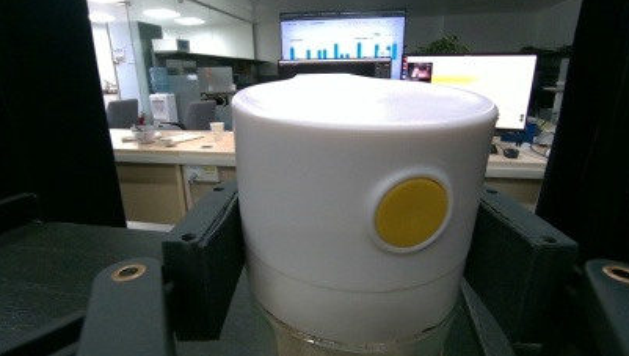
Q1. Let me know the depth of pixel (145, 47). Use cm. Round it.
A1. 477

Q2. How far is pixel (560, 279) from me, looking through this camera (cm)? Round it.
A2. 7

Q3. I'd like to know the distance between pixel (560, 279) and pixel (182, 52). Use cm. Round it.
A3. 570

Q4. checking depth order, pixel (480, 22) or pixel (52, 55) nearer the camera?
A4. pixel (52, 55)

